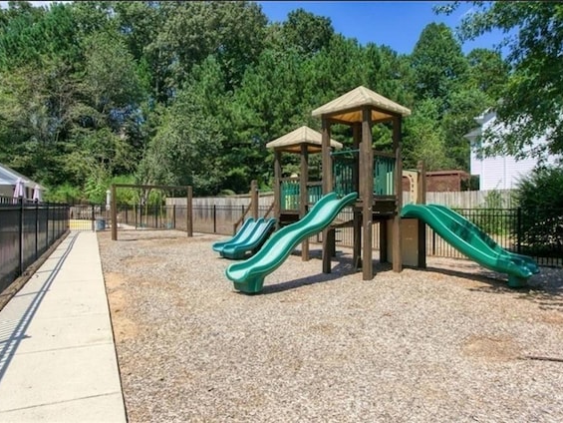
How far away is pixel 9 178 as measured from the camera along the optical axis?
2336 centimetres

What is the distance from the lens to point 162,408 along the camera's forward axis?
3.10 metres

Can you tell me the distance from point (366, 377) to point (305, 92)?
84.5 feet

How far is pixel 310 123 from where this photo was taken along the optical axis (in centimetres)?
2514

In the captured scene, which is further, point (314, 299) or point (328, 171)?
point (328, 171)

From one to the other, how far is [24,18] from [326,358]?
182ft

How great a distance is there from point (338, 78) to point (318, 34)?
69.0 ft

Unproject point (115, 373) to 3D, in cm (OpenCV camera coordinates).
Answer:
(-141, 138, 366)

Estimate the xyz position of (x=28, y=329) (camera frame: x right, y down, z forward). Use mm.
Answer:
(-2865, 1339, 4914)

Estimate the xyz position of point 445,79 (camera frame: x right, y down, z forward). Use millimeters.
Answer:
(17138, -13755, 43653)

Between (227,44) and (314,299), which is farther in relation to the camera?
(227,44)

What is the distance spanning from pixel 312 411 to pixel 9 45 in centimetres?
4766

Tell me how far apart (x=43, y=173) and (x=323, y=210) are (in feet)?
113

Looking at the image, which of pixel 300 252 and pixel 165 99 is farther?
pixel 165 99

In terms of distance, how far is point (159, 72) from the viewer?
4727cm

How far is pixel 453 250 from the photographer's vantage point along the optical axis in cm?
1178

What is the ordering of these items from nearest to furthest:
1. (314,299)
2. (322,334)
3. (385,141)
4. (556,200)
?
1. (322,334)
2. (314,299)
3. (556,200)
4. (385,141)

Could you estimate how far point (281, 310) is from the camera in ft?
19.2

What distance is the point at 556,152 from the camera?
24.9 ft

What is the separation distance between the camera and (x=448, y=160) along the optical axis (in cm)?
2955

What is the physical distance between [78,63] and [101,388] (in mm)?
42526

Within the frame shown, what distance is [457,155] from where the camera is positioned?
30080 mm

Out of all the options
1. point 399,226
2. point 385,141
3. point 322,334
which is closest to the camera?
point 322,334
